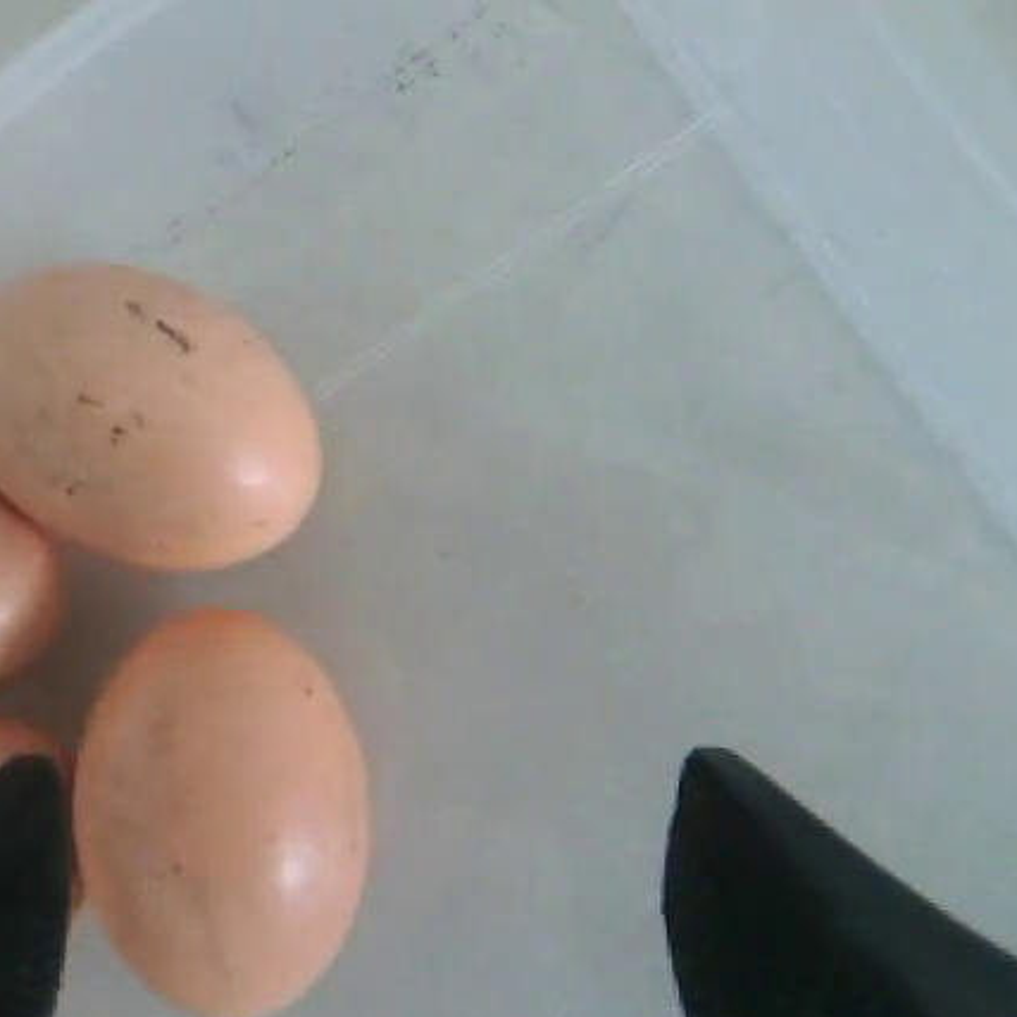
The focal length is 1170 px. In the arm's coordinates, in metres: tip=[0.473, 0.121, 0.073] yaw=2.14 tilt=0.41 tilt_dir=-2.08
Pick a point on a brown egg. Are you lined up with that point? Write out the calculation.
Brown egg: pixel (129, 410)
Spot straight below the gripper: (451, 717)
Offset right in the image: about -0.039 m
Offset up in the image: about 0.046 m
Image right, in the arm's axes = (cos(yaw), sin(yaw)) = (cos(2.14), sin(2.14)) = (-0.539, 0.842)
Image up, in the arm's axes = (-sin(yaw), cos(yaw)) = (-0.842, -0.539)
Move = offset right * image right + offset up * image up = -0.039 * (-0.539, 0.842) + 0.046 * (-0.842, -0.539) = (-0.018, -0.058) m
Goal = tip + move = (0.473, 0.121) + (-0.018, -0.058) = (0.455, 0.063) m
Distance to move = sqrt((-0.018)^2 + (-0.058)^2) = 0.061 m
Lined up (within 0.02 m)? 0.061 >= 0.02, so no
